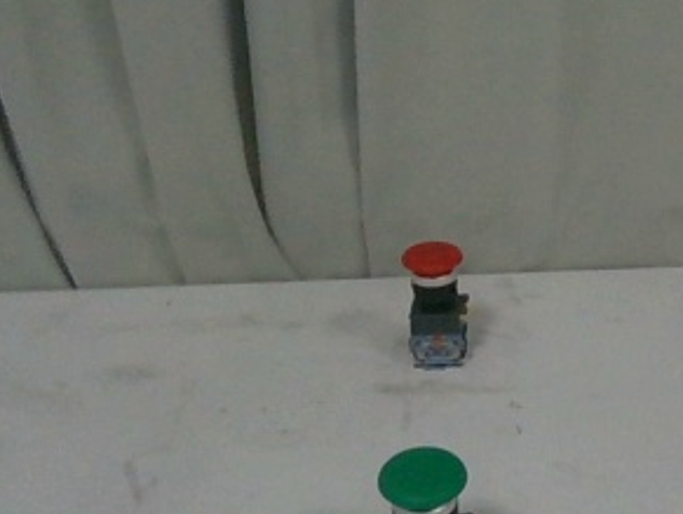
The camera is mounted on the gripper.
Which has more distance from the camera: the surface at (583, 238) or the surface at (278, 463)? surface at (583, 238)
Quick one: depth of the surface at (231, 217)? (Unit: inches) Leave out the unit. 27.6
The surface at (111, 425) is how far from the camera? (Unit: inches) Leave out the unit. 23.3
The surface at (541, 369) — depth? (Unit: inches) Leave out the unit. 23.1
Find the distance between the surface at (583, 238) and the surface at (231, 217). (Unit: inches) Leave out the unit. 10.1
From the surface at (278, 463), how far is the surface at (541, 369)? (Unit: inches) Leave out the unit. 6.9
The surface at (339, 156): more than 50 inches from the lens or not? No
